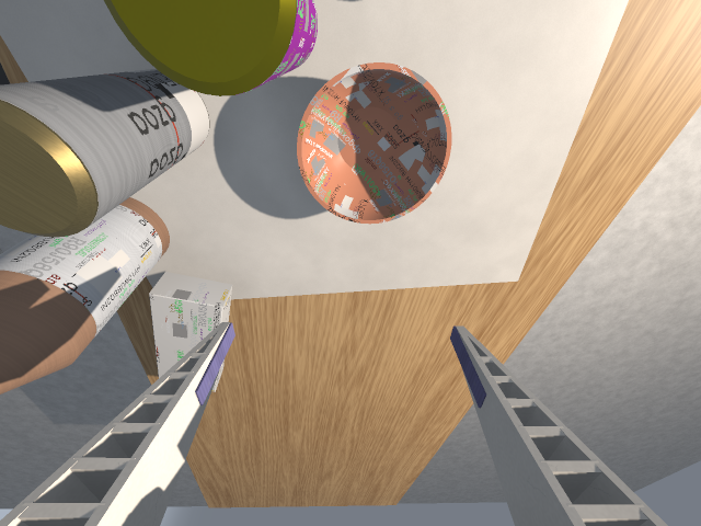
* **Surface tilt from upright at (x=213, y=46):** 90°
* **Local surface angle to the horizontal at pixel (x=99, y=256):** 90°
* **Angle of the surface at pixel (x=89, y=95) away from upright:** 0°
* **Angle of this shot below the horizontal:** 53°
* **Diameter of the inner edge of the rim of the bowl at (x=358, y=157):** 10 cm
